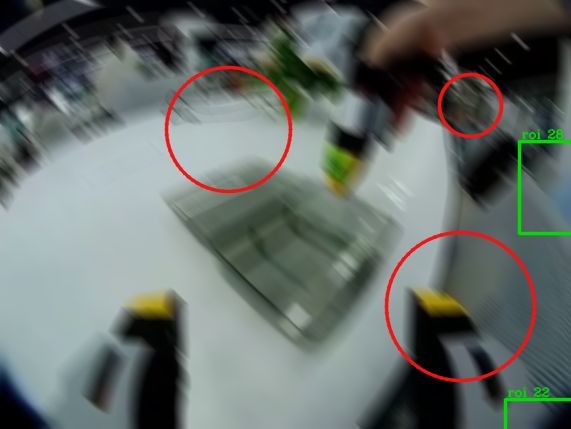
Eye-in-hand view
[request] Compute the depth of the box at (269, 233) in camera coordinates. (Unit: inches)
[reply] Measured from the camera, the box at (269, 233) is 9.2in away.
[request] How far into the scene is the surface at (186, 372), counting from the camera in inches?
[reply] The range from the camera to the surface at (186, 372) is 4.8in.
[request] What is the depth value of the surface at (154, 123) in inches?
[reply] The range from the camera to the surface at (154, 123) is 24.5in.
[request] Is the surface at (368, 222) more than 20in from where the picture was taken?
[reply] no
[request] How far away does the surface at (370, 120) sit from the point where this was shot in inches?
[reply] The depth at the surface at (370, 120) is 6.3in.
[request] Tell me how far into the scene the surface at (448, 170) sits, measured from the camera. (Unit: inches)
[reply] The depth of the surface at (448, 170) is 18.7in.
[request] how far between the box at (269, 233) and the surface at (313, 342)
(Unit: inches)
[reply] A string stretched from the box at (269, 233) to the surface at (313, 342) would measure 4.8in.
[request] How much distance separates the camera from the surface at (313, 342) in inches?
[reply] From the viewpoint of this photo, the surface at (313, 342) is 6.2in away.
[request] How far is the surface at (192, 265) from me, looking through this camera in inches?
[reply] Looking through the camera, the surface at (192, 265) is about 8.2in away.
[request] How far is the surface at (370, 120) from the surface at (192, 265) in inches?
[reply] The real-world distance between the surface at (370, 120) and the surface at (192, 265) is approximately 8.8in.
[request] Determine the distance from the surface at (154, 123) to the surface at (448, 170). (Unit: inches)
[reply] Going straight from the surface at (154, 123) to the surface at (448, 170) covers 38.2in.
